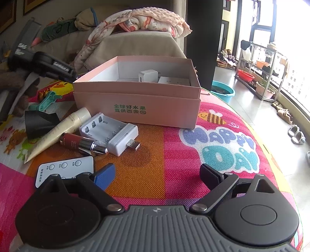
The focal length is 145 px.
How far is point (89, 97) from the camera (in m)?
0.206
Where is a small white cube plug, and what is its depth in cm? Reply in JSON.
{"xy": [148, 77], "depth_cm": 32.7}
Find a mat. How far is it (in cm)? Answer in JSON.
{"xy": [174, 147], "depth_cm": 19.1}
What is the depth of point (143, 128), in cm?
21.9
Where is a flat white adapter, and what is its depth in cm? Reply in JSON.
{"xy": [173, 80], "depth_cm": 31.1}
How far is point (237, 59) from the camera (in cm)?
264.3
